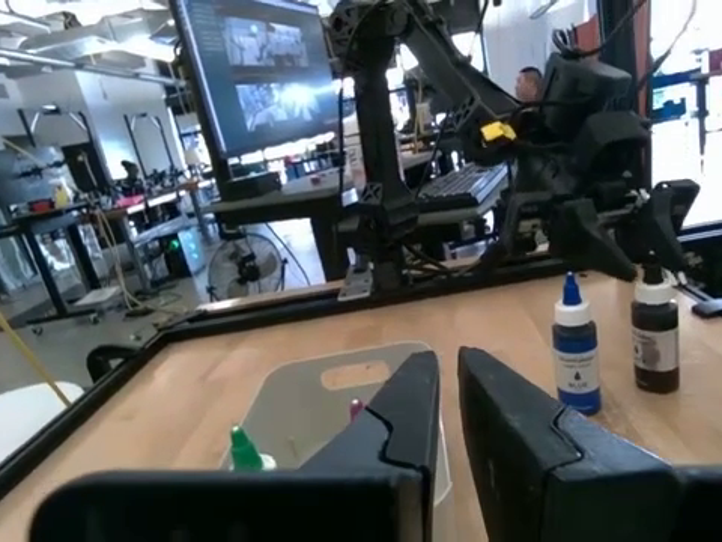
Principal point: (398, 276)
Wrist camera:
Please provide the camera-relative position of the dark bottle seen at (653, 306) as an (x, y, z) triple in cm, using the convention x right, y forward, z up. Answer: [20.6, 39.1, -2.4]
